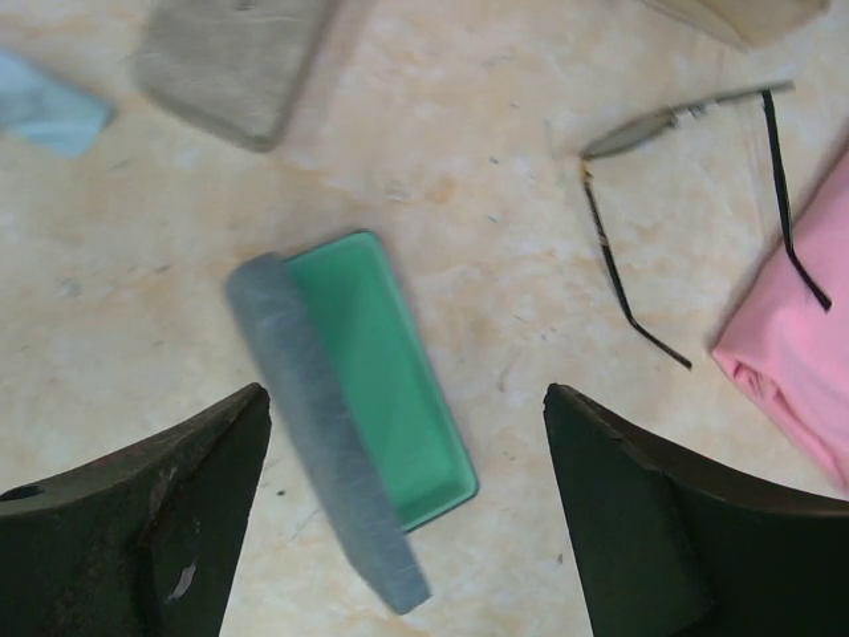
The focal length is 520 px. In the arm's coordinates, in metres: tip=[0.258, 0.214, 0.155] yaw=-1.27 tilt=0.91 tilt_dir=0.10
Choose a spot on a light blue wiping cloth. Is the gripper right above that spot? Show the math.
Light blue wiping cloth: at (45, 112)
Spot straight below the gripper: (352, 361)
Gap right in the image ≈ -0.143 m
Gap up in the image ≈ 0.117 m
Image right, in the arm's axes = (cos(yaw), sin(yaw)) = (cos(-1.27), sin(-1.27)) = (0.296, -0.955)
Image up, in the arm's axes = (-sin(yaw), cos(yaw)) = (0.955, 0.296)
Move = gap right · image right + gap up · image up = -0.143 · (0.296, -0.955) + 0.117 · (0.955, 0.296) = (0.069, 0.171) m
Target = tip + move = (0.258, 0.214) + (0.069, 0.171) = (0.327, 0.385) m
Length of the move = √(0.069² + 0.171²) = 0.184 m
Lined up (within 0.02 m)? 0.184 ≥ 0.02, so no
